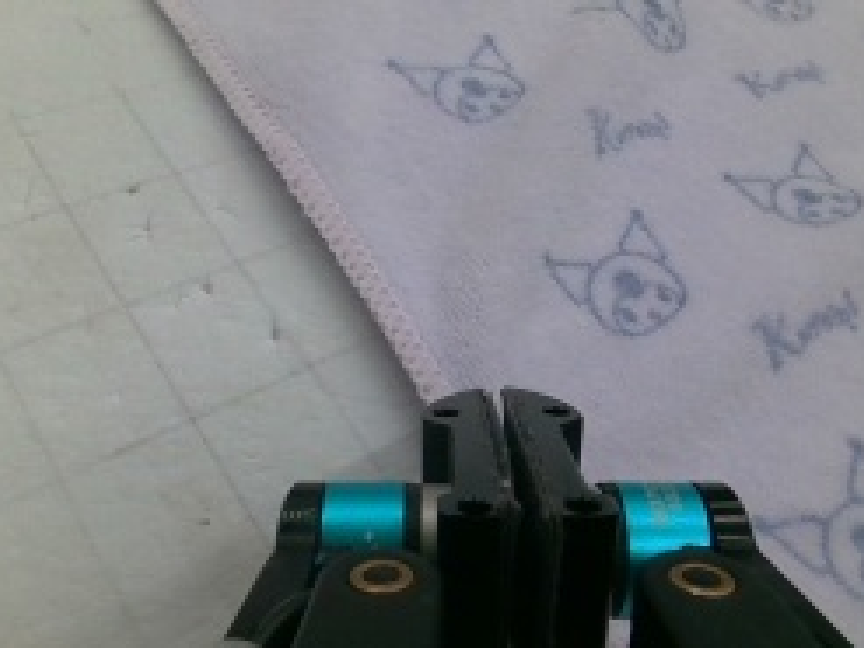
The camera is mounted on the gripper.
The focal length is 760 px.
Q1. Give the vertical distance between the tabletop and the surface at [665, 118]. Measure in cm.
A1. It's 0.0 cm up.

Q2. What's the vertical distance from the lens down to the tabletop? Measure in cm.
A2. The camera is at 10.3 cm.

